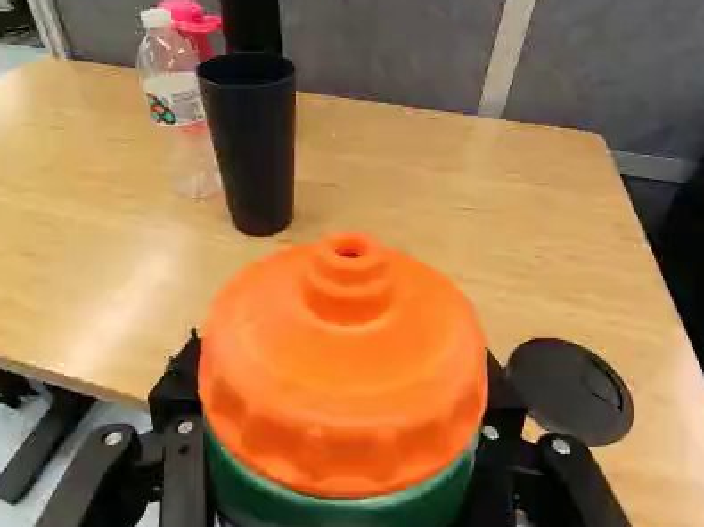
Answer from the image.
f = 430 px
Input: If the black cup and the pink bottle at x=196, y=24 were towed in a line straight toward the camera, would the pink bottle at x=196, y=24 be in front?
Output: no
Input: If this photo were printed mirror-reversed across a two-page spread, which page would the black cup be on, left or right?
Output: right
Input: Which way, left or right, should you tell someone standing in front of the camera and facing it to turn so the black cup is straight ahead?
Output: right
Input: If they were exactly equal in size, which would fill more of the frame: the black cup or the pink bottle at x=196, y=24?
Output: the black cup
